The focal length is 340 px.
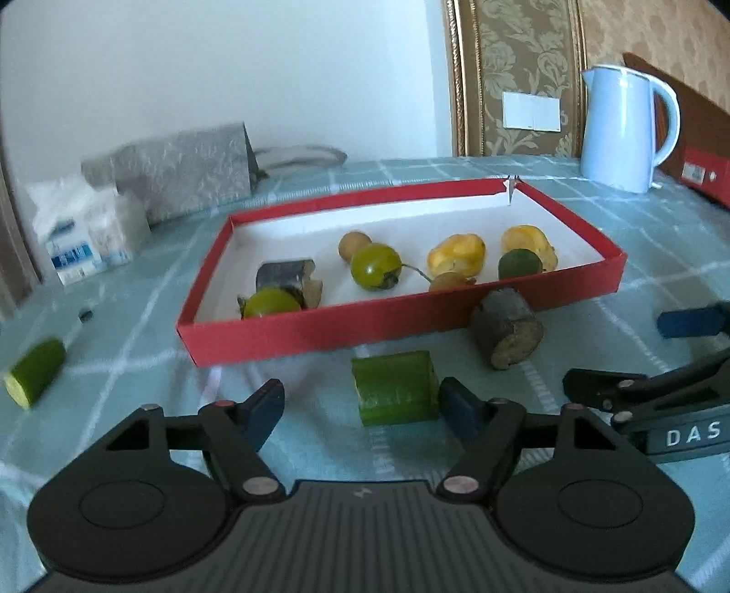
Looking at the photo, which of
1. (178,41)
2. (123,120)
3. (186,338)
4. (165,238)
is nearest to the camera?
(186,338)

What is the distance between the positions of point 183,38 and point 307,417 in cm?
86.4

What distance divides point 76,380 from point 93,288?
0.174m

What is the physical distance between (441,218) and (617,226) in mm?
234

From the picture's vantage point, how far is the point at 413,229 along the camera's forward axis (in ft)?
1.081

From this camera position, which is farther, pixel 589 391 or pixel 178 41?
pixel 178 41

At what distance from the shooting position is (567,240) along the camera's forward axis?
27.6cm

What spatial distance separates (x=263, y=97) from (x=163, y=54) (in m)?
0.295

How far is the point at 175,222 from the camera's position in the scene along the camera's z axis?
45.4cm

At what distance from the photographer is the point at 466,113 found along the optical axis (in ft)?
2.127

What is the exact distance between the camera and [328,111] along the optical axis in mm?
702

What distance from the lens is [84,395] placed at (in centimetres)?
17.8

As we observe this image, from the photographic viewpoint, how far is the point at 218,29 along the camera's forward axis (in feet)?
1.773

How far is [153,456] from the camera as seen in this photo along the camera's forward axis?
62mm

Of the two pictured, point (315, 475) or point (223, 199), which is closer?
point (315, 475)

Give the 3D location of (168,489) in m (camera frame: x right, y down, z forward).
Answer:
(-0.039, 0.037, 0.053)

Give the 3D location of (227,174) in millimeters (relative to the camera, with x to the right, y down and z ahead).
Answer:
(-203, -196, 461)
